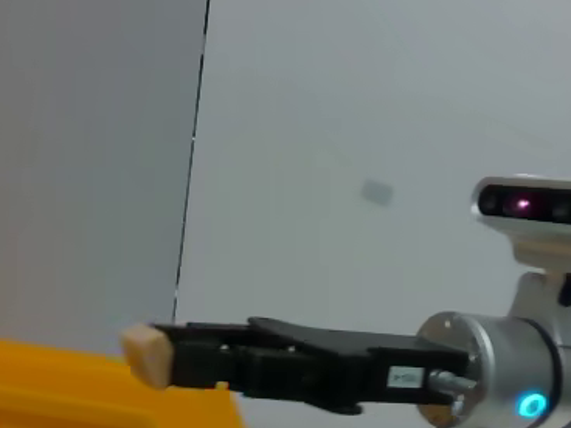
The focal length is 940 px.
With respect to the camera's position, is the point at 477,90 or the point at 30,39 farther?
the point at 477,90

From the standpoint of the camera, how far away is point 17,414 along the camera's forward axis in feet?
1.59

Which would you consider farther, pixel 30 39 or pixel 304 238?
pixel 304 238

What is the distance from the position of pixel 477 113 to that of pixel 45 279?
421mm

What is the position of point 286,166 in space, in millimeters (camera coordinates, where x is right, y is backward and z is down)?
(1, -943, -47)

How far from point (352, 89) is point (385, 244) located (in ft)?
0.51

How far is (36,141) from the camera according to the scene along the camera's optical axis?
733 mm

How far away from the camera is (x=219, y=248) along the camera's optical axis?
37.88 inches

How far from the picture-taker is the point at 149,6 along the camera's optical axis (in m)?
0.87

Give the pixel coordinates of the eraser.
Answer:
(149, 354)

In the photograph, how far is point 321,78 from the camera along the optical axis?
935 mm

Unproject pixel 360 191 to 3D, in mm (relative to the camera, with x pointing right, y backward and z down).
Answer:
(73, -921, -22)

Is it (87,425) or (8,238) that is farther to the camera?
(8,238)

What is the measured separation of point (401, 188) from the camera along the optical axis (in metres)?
0.91

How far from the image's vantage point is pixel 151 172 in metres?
0.90

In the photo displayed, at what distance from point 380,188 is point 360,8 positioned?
0.17 meters

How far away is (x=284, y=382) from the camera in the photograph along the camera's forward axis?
44.0cm
